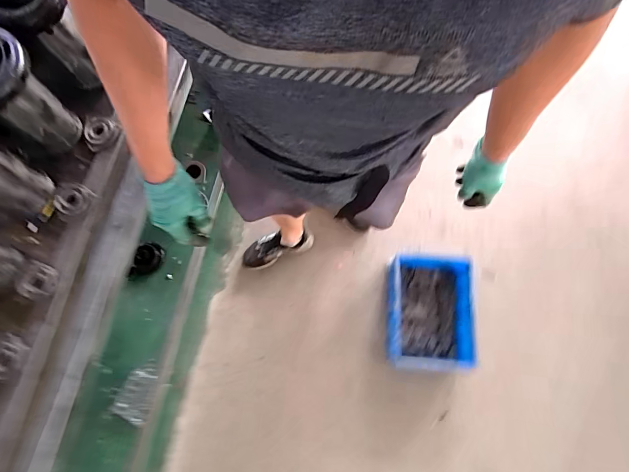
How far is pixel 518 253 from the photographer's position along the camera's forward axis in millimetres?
1460

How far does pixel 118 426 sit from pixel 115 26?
144.1cm

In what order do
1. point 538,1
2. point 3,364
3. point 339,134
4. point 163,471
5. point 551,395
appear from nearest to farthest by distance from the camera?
point 538,1, point 339,134, point 3,364, point 163,471, point 551,395

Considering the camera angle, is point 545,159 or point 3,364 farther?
point 545,159

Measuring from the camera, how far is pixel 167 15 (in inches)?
10.27

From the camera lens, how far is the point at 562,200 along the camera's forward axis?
146.5 centimetres

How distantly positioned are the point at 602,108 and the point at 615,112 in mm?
74

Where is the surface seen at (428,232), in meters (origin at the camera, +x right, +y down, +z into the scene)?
(0.473, -0.015, 1.462)

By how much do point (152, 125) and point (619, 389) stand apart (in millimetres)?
1863

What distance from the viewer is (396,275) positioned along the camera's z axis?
1.272 m

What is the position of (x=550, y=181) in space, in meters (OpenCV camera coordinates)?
(1.004, -0.233, 1.497)

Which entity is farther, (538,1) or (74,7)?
(74,7)

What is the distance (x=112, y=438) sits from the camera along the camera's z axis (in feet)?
4.307

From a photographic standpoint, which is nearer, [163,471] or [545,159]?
[163,471]

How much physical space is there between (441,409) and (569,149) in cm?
120.2

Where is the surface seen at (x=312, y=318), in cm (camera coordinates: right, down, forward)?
(-0.8, 32.0, 137.0)

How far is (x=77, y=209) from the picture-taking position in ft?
2.032

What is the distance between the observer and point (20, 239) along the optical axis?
603mm

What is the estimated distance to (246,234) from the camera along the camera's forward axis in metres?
1.438

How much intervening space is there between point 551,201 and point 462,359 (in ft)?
2.581

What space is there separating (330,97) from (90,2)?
32.1 cm

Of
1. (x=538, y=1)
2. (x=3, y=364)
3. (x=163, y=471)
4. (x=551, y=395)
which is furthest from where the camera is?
(x=551, y=395)

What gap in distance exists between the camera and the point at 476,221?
1.460 m
